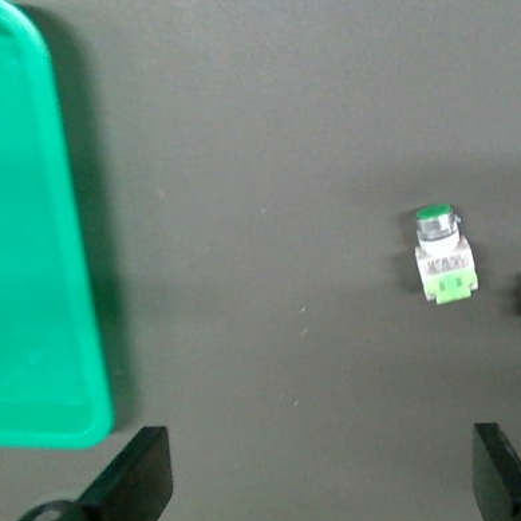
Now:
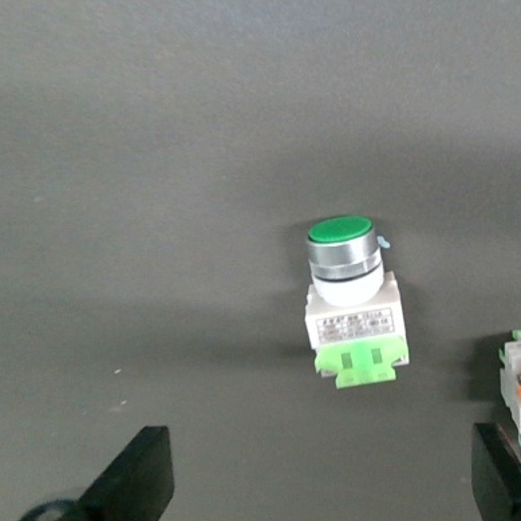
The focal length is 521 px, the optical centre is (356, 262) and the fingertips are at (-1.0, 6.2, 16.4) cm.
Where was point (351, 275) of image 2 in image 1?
[441, 235]
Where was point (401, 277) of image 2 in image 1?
[469, 237]
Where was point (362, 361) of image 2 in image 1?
[450, 286]
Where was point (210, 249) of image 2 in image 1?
[358, 230]
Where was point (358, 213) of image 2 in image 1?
[442, 202]
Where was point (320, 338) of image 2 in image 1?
[426, 273]
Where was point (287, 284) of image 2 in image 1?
[402, 247]
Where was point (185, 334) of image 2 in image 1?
[343, 281]
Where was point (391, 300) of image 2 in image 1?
[465, 249]
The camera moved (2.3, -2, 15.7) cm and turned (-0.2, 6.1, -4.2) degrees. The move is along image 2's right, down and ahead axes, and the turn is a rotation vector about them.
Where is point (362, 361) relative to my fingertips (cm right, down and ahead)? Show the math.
Match in image 1: (450, 286)
Lens distortion: small
Corrected for the turn = (450, 286) rotated by (0.2, -6.1, 4.2) degrees = (392, 289)
Shift in y = 289 - 361 = -72 px
Pixels from centre = 289 - 262 = 27 px
Depth = (focal length * move down - pixels from centre * move ahead) / shift = (521 * (-2) - 27 * 15.7) / (-72) = (-1042 - 423.9) / (-72) = -1465.9 / (-72) = 20.4 cm
Right of the camera = (x - centre x) * depth / focal length = (362 - 356) * 20.4 / 521 = 0.2 cm
Down from the camera = (y - centre y) * depth / focal length = (361 - 262) * 20.4 / 521 = 3.9 cm
From the fingertips = (right, down, depth) - fingertips = (0.2, 3.9, 20.4) - (-1.0, 6.2, 16.4) = (1.2, -2.3, 4.0) cm
Would the fingertips close on that exact spot? no
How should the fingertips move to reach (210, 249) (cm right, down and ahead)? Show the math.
Match in image 1: (358, 230)
Lens distortion: small
Corrected for the turn = (358, 230) rotated by (0.2, -6.1, 4.2) degrees = (305, 226)
Shift in x = 305 - 210 = 95 px
Pixels from centre = 305 - 356 = -51 px
Depth = (focal length * move right - pixels from centre * move ahead) / shift = (521 * 2.3 - (-51) * 15.7) / 95 = (1198.3 - (-800.7)) / 95 = 1999 / 95 = 21.0 cm
Right of the camera = (x - centre x) * depth / focal length = (210 - 356) * 21.0 / 521 = -5.9 cm
Down from the camera = (y - centre y) * depth / focal length = (249 - 262) * 21.0 / 521 = -0.5 cm
From the fingertips = (right, down, depth) - fingertips = (-5.9, -0.5, 21.0) - (-1.0, 6.2, 16.4) = (-4.9, -6.7, 4.6) cm
Would the fingertips close on that exact spot? no
